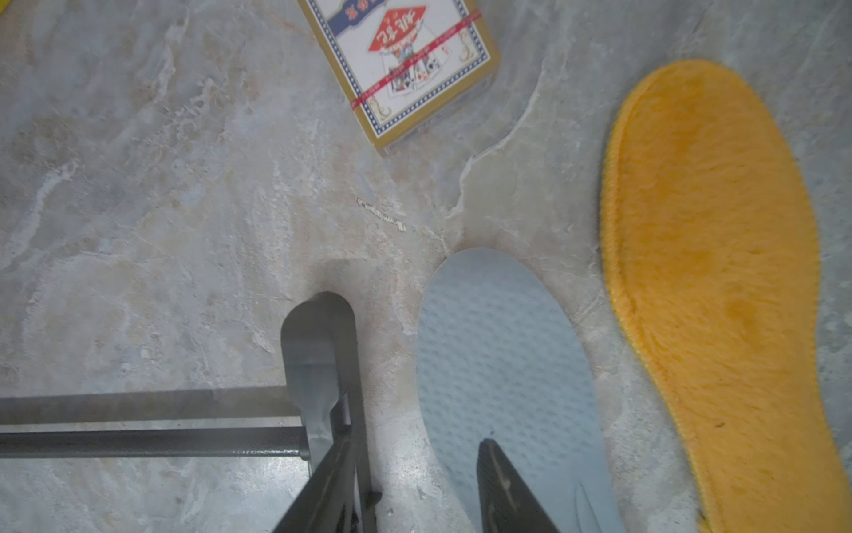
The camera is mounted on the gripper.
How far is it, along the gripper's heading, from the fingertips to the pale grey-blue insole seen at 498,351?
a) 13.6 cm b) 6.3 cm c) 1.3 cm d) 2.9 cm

b

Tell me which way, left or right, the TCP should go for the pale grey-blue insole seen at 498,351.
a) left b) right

b

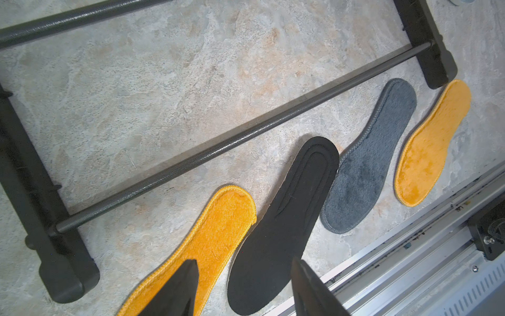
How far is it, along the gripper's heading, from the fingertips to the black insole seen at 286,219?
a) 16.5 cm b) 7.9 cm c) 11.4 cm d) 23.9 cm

c

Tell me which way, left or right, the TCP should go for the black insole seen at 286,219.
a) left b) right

b

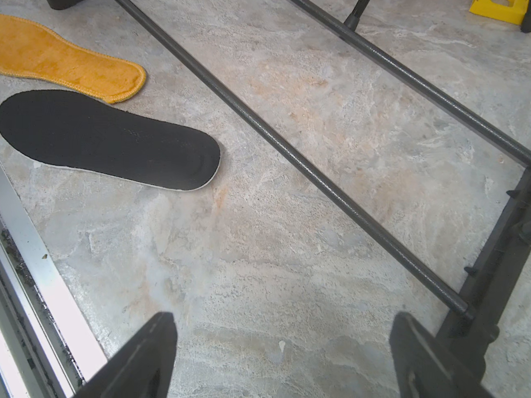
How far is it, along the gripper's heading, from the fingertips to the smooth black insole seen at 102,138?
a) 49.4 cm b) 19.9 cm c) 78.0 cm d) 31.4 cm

b

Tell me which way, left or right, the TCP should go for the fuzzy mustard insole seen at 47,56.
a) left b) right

a

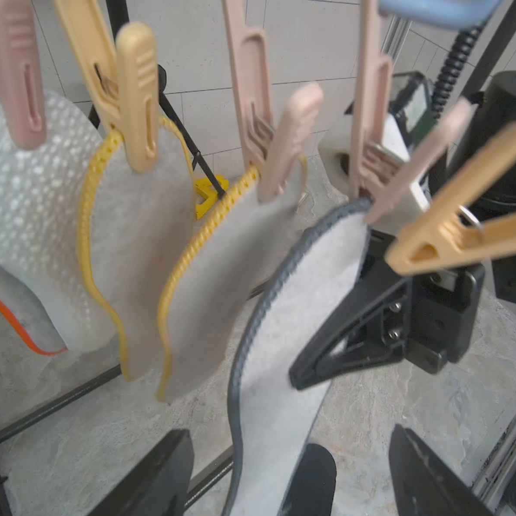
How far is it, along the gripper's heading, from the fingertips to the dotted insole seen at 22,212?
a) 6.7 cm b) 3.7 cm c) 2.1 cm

a

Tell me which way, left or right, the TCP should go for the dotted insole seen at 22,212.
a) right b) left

b

